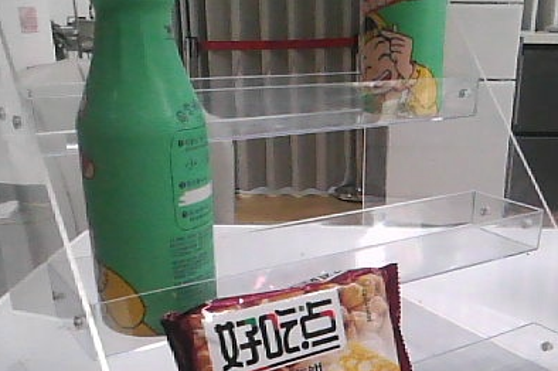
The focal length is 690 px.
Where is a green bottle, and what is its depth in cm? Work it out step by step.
Position in the image: (143, 132)
Edges: (80, 161), (207, 146)
Span in pixels = √((207 - 80)² + (161 - 146)²) = 128 px
Physical span ≈ 6.3 cm
Depth = focal length × physical span / span in pixels = 690 × 6.3 / 128 = 34.0 cm
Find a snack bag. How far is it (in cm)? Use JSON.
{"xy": [325, 333], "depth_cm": 38.2}
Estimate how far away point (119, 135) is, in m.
0.342
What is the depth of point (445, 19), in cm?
52.9
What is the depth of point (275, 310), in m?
0.366
